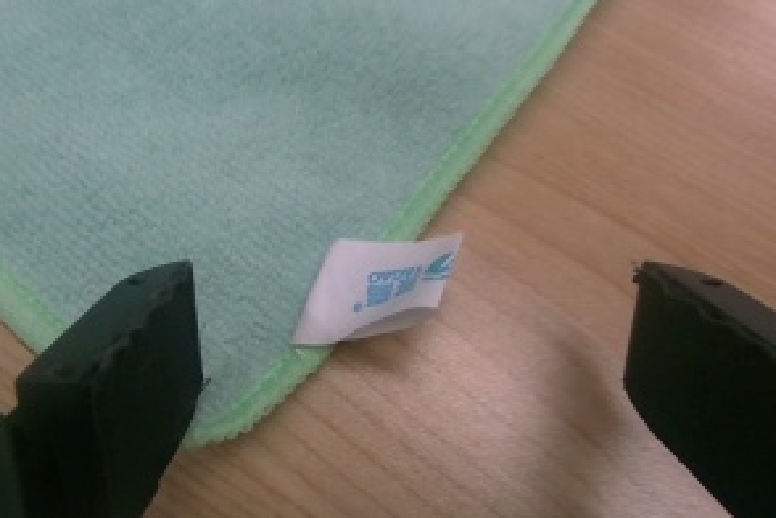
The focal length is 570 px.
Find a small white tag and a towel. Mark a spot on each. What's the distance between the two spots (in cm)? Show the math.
Small white tag: pixel (378, 289), depth ~ 11.5 cm
Towel: pixel (101, 109), depth ~ 13.8 cm
Difference across the image ~ 7.8 cm
Depth difference = 13.8 - 11.5 = 2.3 cm
Straight-line distance = sqrt(difference across the image**2 + depth difference**2) = sqrt(7.8**2 + 2.3**2) = 8.1 cm
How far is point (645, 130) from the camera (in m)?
0.134
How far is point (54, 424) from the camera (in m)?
0.062
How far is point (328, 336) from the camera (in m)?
0.113
